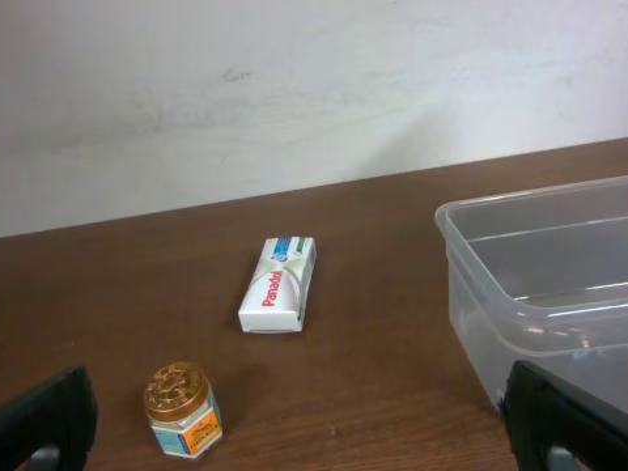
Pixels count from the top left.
left or right from the gripper to the container at (585, 259): right
planar fingertip move to the jar at (181, 406) (inches; positive means right and up): (-2.8, -5.0)
